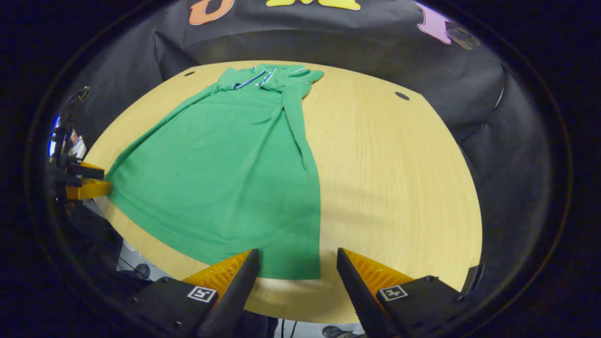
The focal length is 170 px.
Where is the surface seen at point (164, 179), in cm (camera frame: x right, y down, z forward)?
(-19.0, 1.3, 17.9)

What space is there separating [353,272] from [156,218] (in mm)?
225

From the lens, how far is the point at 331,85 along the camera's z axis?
0.395 metres

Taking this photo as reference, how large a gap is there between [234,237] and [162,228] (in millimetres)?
99

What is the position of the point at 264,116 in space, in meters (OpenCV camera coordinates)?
(-0.061, -0.105, 0.276)

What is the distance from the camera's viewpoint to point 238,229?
155mm

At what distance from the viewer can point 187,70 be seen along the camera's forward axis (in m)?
0.557

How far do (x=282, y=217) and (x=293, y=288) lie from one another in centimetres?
8.5

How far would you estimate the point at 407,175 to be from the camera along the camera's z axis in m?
0.220

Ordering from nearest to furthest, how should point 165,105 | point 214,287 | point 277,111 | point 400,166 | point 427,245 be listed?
1. point 214,287
2. point 427,245
3. point 400,166
4. point 277,111
5. point 165,105

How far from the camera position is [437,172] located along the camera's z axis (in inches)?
9.11

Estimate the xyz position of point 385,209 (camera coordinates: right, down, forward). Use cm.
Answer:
(10.5, 5.4, 18.3)

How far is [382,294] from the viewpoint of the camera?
0.057 metres

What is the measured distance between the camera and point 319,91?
1.182 feet

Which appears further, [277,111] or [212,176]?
[277,111]

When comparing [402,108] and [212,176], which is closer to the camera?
[212,176]

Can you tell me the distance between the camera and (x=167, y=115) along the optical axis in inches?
10.31

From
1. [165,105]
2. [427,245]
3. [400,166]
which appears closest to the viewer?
[427,245]

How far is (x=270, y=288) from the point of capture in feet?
0.390

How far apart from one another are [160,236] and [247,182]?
5.48 inches

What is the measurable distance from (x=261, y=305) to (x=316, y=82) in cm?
52.0

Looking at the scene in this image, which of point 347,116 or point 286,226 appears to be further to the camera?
point 347,116

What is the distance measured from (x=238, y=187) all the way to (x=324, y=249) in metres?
0.123
